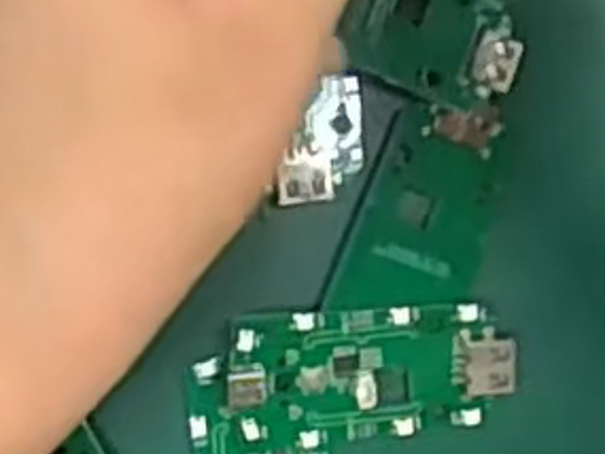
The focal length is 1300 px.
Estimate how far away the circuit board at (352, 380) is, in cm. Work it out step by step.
Edges: (220, 380), (518, 367)
True size ~ 6.8 cm
Apparent size = sqrt((518 - 220)**2 + (380 - 367)**2) = 298 px
Depth = focal length * true size / apparent size = 1300 * 6.8 / 298 = 29.7 cm
